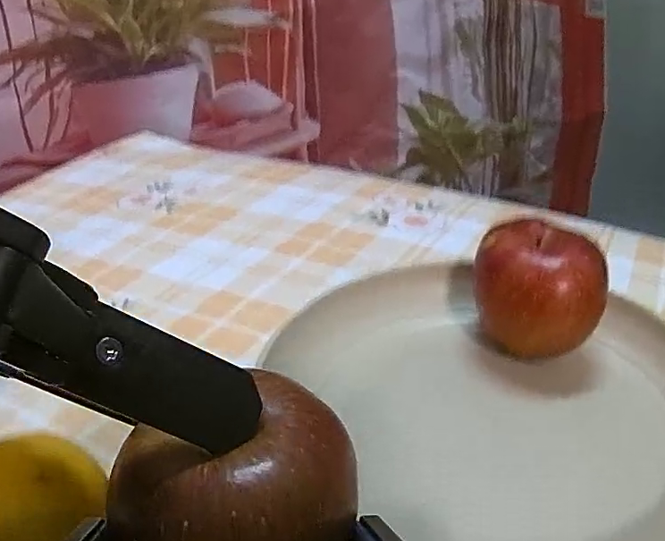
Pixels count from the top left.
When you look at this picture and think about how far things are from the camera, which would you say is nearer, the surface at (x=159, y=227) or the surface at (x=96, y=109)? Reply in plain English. Pretty sure it's the surface at (x=159, y=227).
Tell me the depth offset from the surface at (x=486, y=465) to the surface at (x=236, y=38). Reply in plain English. The surface at (x=236, y=38) is farther by 48.8 cm.
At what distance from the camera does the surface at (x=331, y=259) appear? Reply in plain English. Somewhere near 40.6 cm.
